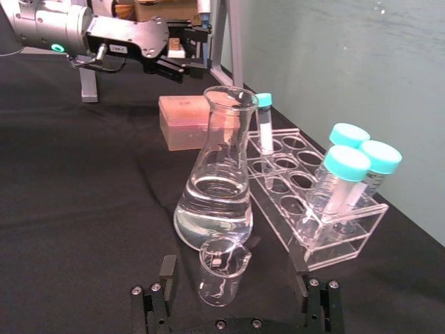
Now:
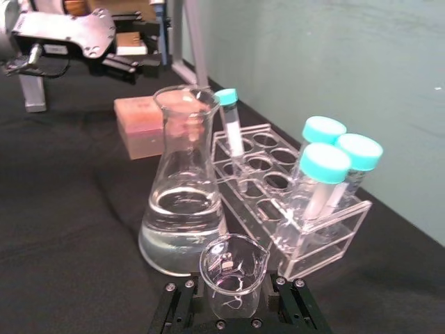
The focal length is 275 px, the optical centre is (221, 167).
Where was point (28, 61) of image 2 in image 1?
[96, 57]
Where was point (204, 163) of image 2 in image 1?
[238, 156]
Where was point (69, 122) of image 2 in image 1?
[117, 114]
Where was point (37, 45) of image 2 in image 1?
[103, 44]
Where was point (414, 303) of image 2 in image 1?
[423, 306]
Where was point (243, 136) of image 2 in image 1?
[273, 137]
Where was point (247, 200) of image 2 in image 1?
[273, 194]
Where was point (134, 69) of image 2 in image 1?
[183, 70]
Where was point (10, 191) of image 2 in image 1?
[67, 167]
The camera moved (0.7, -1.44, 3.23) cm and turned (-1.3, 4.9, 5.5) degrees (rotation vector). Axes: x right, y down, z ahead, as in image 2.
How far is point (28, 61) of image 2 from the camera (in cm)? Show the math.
Same point in image 1: (96, 57)
Lens distortion: small
With the camera's turn undone = (96, 57) rotated by (1.3, -4.9, -5.5) degrees = (54, 59)
Parallax in x = 54 − 28 = 26 px
Pixels from centre = 54 − 221 = -167 px
Depth = (focal length × move right − pixels from centre × move ahead) / parallax = (275 × 0.7 − (-167) × 3.23) / 26 = (192.5 − (-539.41)) / 26 = 731.91 / 26 = 28.2 cm
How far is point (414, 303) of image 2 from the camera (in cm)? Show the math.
Same point in image 1: (423, 306)
Lens distortion: small
With the camera's turn undone = (423, 306) rotated by (1.3, -4.9, -5.5) degrees = (398, 273)
Parallax in y = 273 − 303 = -30 px
Pixels from centre = 273 − 167 = 106 px
Depth = (focal length × move down − pixels from centre × move ahead) / parallax = (275 × (-1.44) − 106 × 3.23) / (-30) = (-396 − 342.38) / (-30) = -738.38 / (-30) = 24.6 cm
